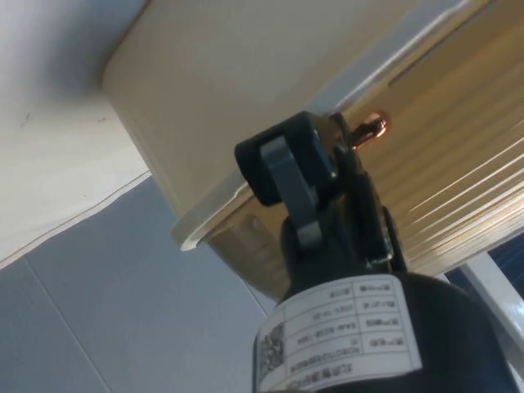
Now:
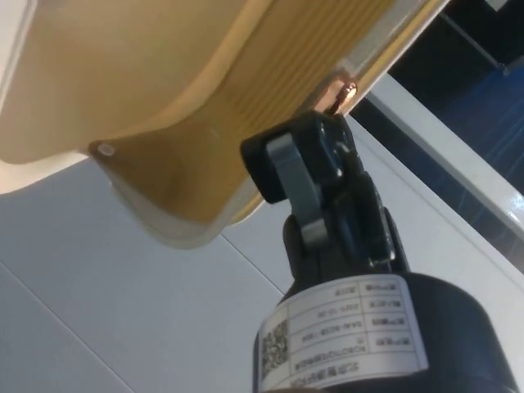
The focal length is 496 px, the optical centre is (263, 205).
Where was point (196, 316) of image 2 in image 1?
[208, 362]
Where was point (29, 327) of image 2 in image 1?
[46, 340]
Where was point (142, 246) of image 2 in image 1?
[171, 283]
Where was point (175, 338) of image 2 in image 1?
[183, 380]
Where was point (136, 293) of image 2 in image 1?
[156, 328]
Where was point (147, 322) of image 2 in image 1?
[160, 358]
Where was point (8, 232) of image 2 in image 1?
[50, 244]
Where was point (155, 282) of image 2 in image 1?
[177, 321]
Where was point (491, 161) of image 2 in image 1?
[500, 266]
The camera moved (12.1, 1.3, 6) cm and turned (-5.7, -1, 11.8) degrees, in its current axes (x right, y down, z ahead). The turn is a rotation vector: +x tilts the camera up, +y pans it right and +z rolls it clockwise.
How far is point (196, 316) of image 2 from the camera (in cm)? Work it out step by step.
In image 1: (208, 362)
Lens distortion: small
Without the rotation = (208, 362) rotated by (5.7, 1, -11.8) degrees = (245, 316)
Shift in x = 245 - 196 = 49 px
Pixels from centre = 245 - 263 = -18 px
Depth = (focal length * move right - pixels from centre * move ahead) / shift = (496 * 12.1 - (-18) * 6) / 49 = (6001.6 - (-108)) / 49 = 6109.6 / 49 = 124.7 cm
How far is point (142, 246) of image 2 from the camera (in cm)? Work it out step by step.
In image 1: (171, 283)
Lens distortion: small
Without the rotation = (171, 283) rotated by (5.7, 1, -11.8) degrees = (194, 249)
Shift in x = 194 - 142 = 52 px
Pixels from centre = 194 - 263 = -69 px
Depth = (focal length * move right - pixels from centre * move ahead) / shift = (496 * 12.1 - (-69) * 6) / 52 = (6001.6 - (-414)) / 52 = 6415.6 / 52 = 123.4 cm
